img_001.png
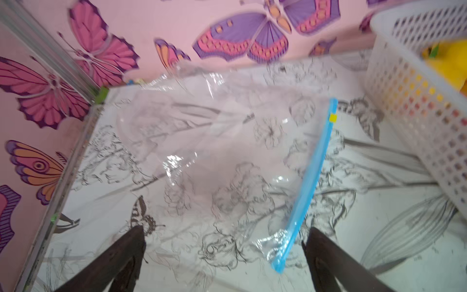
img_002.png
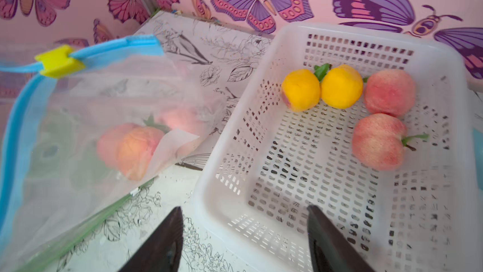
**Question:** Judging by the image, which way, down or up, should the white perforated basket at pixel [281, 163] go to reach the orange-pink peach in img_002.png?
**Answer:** up

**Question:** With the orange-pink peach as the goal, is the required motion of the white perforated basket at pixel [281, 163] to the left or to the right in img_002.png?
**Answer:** right

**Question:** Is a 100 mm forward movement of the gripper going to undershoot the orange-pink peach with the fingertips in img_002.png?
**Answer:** Yes.

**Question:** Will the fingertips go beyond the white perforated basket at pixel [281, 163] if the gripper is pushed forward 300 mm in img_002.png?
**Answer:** Yes.

